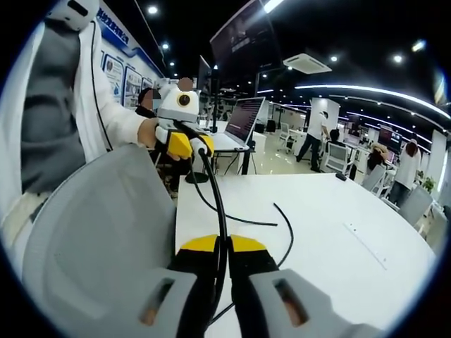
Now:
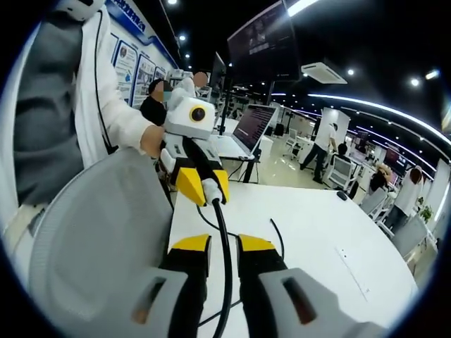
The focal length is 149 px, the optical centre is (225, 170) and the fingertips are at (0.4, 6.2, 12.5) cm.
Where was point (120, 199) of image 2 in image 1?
[122, 193]
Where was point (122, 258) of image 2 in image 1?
[128, 255]
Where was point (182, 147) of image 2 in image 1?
[173, 125]
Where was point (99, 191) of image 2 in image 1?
[101, 184]
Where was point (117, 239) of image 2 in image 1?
[121, 234]
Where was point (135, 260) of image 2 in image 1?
[141, 257]
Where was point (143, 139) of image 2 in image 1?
[140, 131]
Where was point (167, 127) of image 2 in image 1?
[159, 113]
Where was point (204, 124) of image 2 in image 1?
[190, 108]
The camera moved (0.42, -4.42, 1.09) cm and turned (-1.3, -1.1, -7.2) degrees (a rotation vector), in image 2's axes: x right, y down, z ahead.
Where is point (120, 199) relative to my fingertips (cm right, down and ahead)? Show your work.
In image 1: (122, 193)
Lens distortion: too large to triangulate
Estimated depth ≈ 24.3 cm
Right of the camera ≈ -21.4 cm
Down from the camera ≈ 5.9 cm
Offset = (right, down, depth) - fingertips = (-21.4, 5.9, 24.3) - (0.4, 6.2, 12.5) = (-21.8, -0.3, 11.8) cm
Would the fingertips close on that exact spot? no
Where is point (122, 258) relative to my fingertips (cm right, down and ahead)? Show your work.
In image 1: (128, 255)
Lens distortion: too large to triangulate
Estimated depth ≈ 19.5 cm
Right of the camera ≈ -19.5 cm
Down from the camera ≈ 16.9 cm
Offset = (right, down, depth) - fingertips = (-19.5, 16.9, 19.5) - (0.4, 6.2, 12.5) = (-19.9, 10.7, 7.0) cm
Would the fingertips close on that exact spot? no
